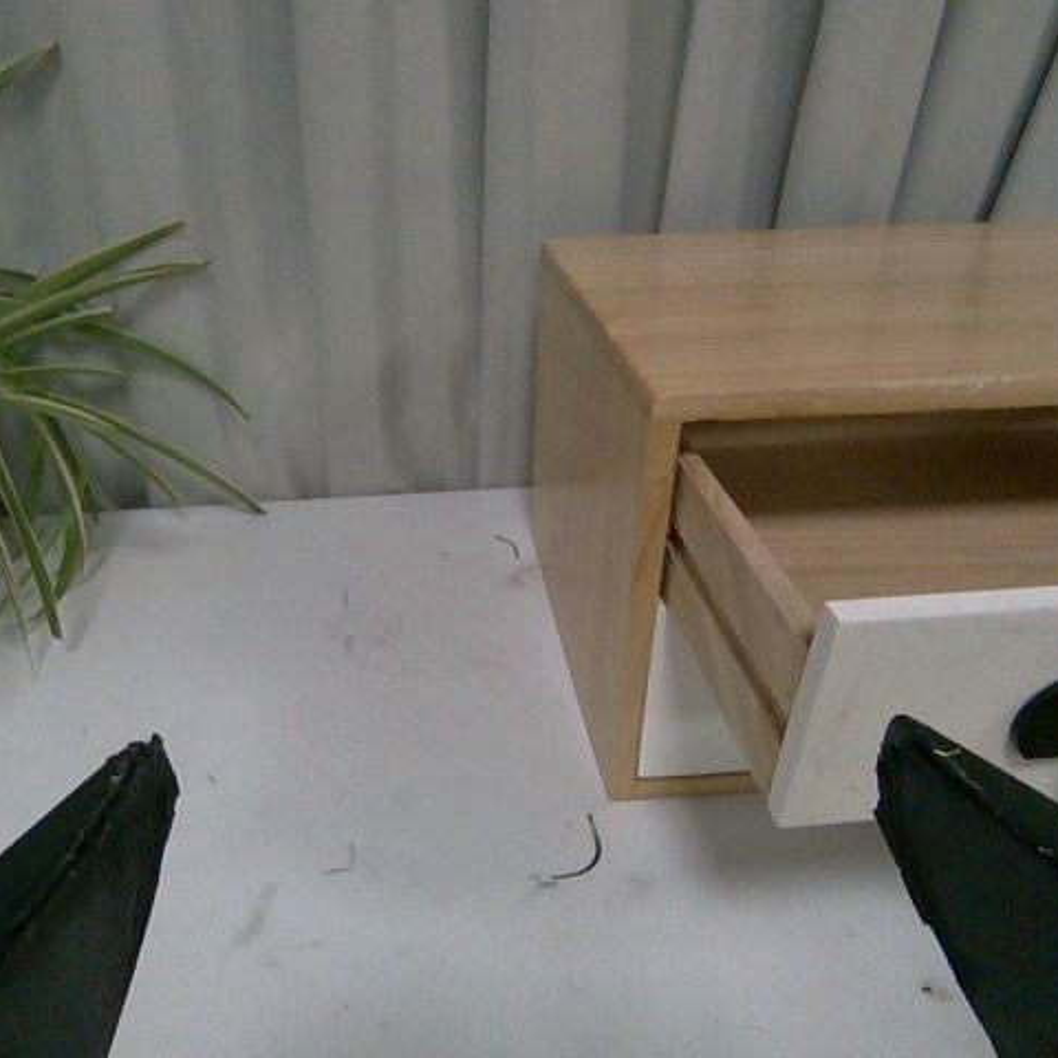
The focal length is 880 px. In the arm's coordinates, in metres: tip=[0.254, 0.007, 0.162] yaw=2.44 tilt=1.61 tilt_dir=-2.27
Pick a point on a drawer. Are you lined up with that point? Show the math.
Drawer: at (948, 684)
Going straight down, the gripper lands: below the image
Gap right in the image ≈ 0.129 m
Gap up in the image ≈ 0.103 m
Image right, in the arm's axes = (cos(yaw), sin(yaw)) = (cos(2.44), sin(2.44)) = (-0.764, 0.645)
Image up, in the arm's axes = (-sin(yaw), cos(yaw)) = (-0.645, -0.764)
Move = gap right × image right + gap up × image up = 0.129 × (-0.764, 0.645) + 0.103 × (-0.645, -0.764) = (-0.165, 0.005) m
New position = tip + move = (0.254, 0.007) + (-0.165, 0.005) = (0.089, 0.012) m
Distance to move = √((-0.165)² + 0.005²) = 0.165 m
Lined up (within 0.02 m)? 0.165 ≥ 0.02, so no
